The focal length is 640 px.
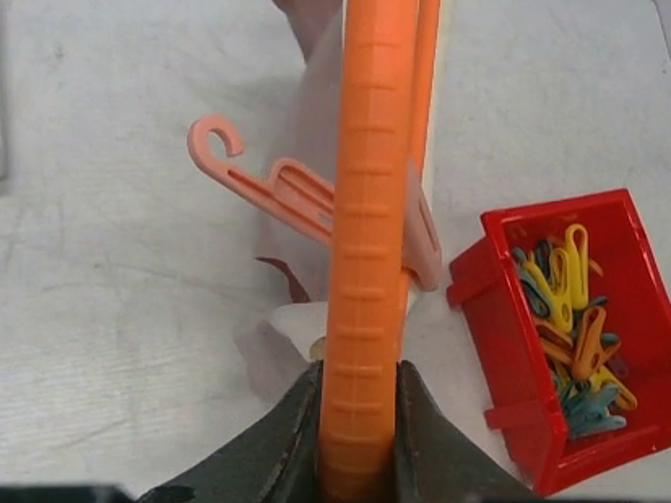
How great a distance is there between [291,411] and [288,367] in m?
0.276

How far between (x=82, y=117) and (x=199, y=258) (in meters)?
0.117

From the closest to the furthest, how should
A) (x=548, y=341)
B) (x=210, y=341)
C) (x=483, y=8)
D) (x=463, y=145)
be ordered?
(x=210, y=341) → (x=548, y=341) → (x=463, y=145) → (x=483, y=8)

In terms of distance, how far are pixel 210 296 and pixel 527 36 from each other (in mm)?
359

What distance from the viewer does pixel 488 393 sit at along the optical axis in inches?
17.00

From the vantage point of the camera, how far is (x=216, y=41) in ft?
1.550

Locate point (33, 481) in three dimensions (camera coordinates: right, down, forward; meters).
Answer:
(-0.162, 0.124, 0.348)

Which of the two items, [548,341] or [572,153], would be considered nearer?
[548,341]

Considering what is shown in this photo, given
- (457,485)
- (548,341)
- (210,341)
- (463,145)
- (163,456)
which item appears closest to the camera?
(457,485)

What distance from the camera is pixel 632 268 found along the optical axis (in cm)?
42.0

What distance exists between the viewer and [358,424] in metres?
0.099

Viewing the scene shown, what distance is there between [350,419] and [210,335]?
12.27 inches

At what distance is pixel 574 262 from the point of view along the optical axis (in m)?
0.425

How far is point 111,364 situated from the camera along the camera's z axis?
1.242 ft

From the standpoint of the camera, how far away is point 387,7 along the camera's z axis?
0.095 m

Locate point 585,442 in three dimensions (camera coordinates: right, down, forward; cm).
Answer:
(16.8, 12.8, 40.8)

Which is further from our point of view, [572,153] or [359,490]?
[572,153]

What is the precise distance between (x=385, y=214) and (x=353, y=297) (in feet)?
0.043

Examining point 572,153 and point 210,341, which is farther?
point 572,153

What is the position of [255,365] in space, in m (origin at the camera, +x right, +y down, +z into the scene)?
(-0.048, 0.071, 0.394)

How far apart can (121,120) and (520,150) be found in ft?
0.980

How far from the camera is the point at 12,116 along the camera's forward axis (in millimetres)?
415

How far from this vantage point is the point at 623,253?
426 mm
